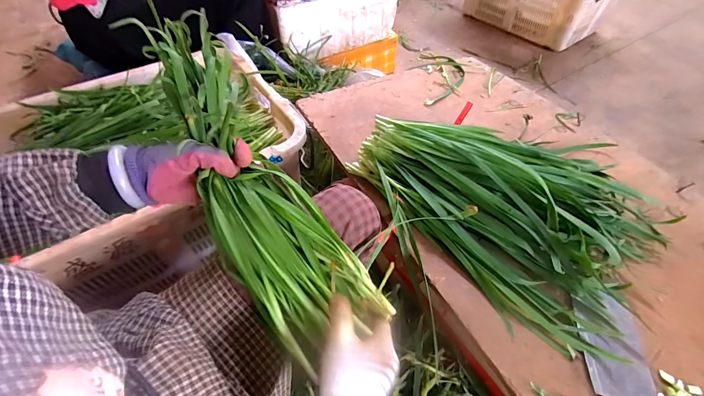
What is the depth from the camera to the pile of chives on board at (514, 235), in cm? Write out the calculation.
Edge pixels: (346, 165), (616, 329)
Real size across the line of sight ≈ 47.0 cm
Size in the image = sqrt((616 - 346)^2 + (329 - 165)^2) = 316 px
Focal length ≈ 330 px
Distance from the camera = focal length * real size / size in the image = 330 * 47.0 / 316 = 49.1 cm
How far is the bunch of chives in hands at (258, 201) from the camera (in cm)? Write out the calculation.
Edge pixels: (149, 0), (358, 322)
Real size across the line of sight ≈ 44.3 cm
Size in the image = sqrt((358 - 149)^2 + (322 - 0)^2) = 384 px
Distance from the camera = focal length * real size / size in the image = 330 * 44.3 / 384 = 38.1 cm
